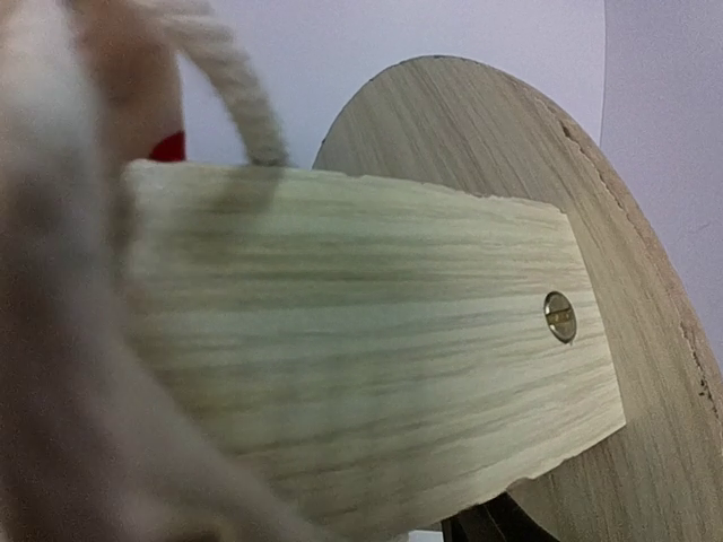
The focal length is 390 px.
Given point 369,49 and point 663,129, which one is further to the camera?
point 369,49

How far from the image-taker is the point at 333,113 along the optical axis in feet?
1.742

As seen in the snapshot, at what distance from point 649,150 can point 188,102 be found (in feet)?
2.246

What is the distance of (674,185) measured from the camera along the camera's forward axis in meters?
0.356

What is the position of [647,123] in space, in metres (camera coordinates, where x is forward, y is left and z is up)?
(0.406, -0.409, 0.206)

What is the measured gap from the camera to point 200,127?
544 mm

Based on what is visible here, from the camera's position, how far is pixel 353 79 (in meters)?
0.517

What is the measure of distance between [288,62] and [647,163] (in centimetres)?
53.4

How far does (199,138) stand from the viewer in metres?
0.549

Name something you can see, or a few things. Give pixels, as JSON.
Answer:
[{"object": "rail", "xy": [362, 339]}]

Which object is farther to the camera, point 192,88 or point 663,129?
point 192,88

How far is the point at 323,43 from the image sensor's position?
50.5 centimetres

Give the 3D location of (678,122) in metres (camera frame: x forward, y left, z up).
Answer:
(0.342, -0.406, 0.187)

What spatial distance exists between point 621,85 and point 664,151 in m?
0.162

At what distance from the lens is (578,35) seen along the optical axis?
46.9cm

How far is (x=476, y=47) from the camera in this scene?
0.494m

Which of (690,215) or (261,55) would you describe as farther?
(261,55)

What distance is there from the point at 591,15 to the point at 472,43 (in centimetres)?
22.9
